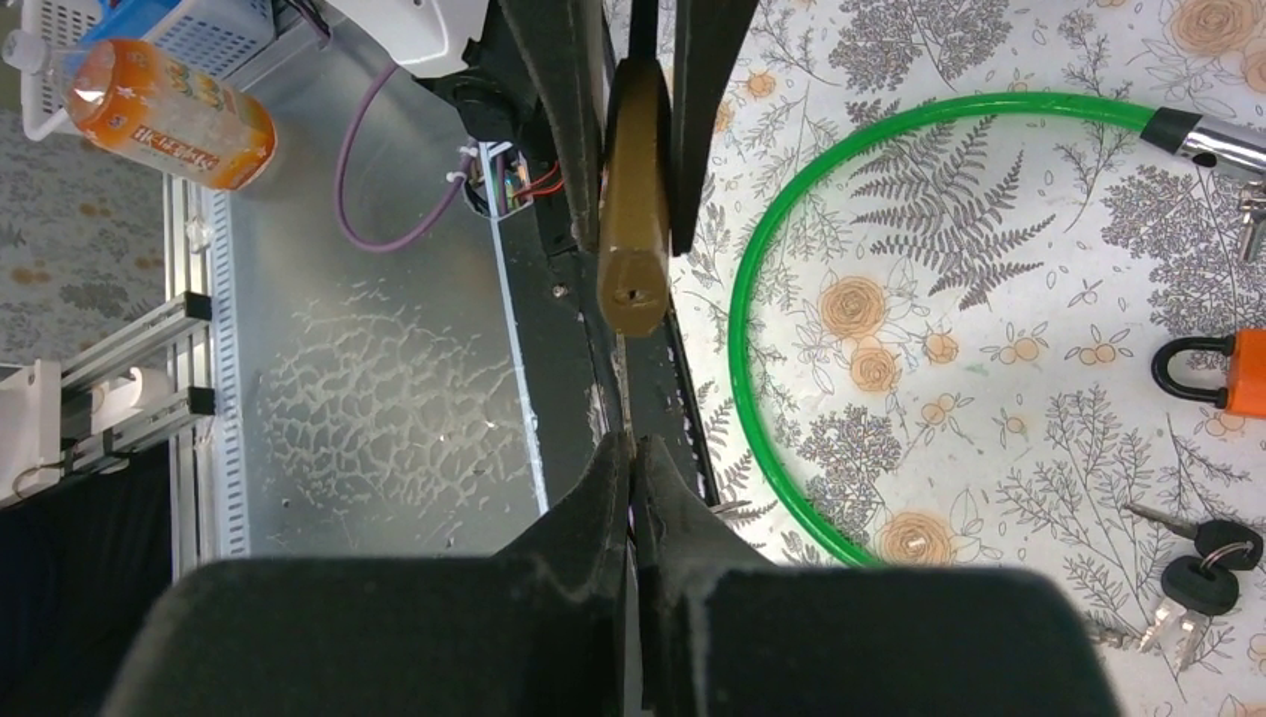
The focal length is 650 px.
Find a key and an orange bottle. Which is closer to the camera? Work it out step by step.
Key: at (1198, 586), depth ≈ 30.3 cm
Orange bottle: at (151, 111), depth ≈ 57.5 cm
Depths: 30.3 < 57.5
Answer: key
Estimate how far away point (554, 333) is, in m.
0.492
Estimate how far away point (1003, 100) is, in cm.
37.3
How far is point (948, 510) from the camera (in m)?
0.364
